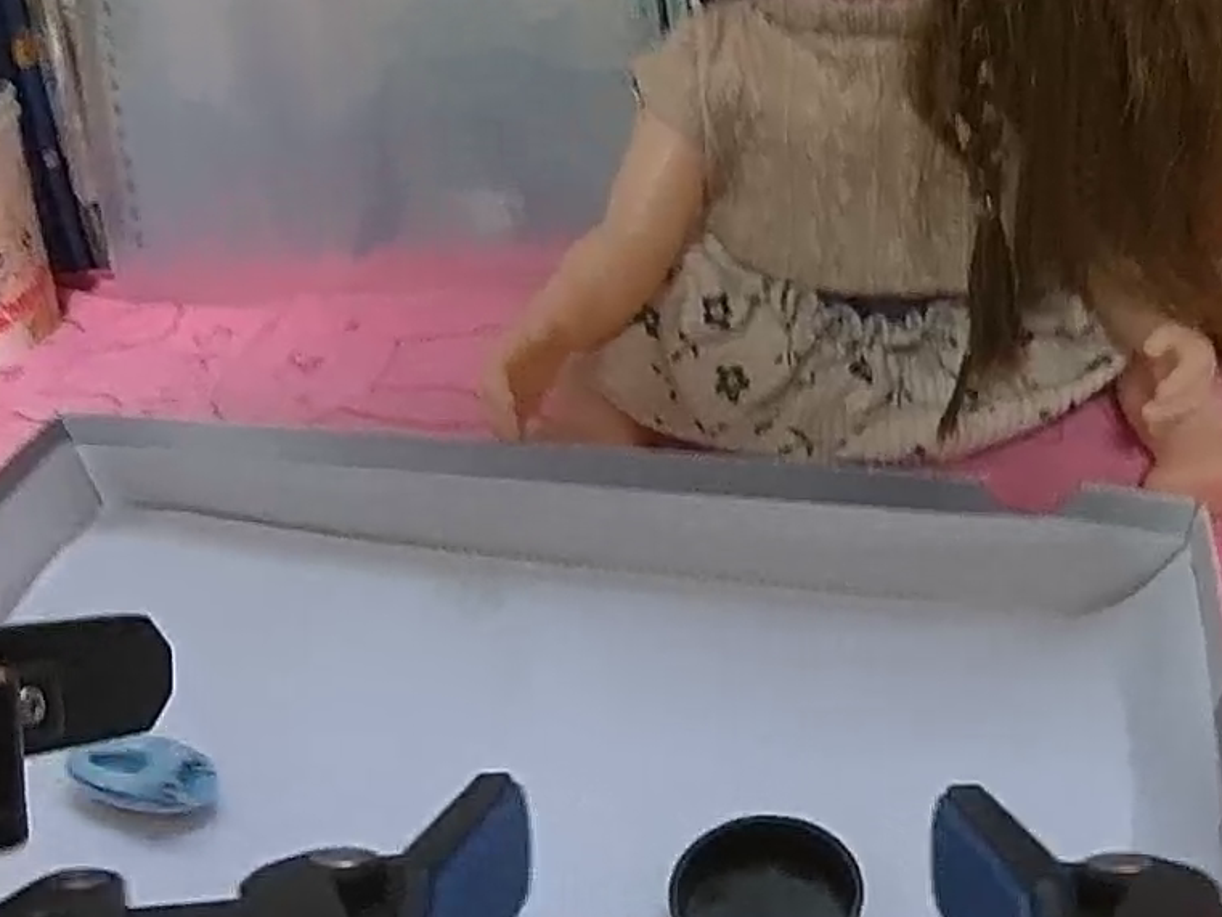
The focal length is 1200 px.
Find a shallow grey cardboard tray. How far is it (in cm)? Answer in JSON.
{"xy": [1160, 538], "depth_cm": 24.9}
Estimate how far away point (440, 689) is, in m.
0.256
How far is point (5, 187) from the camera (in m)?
0.380
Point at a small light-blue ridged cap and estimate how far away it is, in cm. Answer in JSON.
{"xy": [148, 779], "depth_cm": 22.3}
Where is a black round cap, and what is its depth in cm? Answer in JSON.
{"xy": [766, 903], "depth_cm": 20.7}
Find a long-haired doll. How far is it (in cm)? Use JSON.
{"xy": [887, 137], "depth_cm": 28.5}
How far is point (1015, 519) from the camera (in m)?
0.256
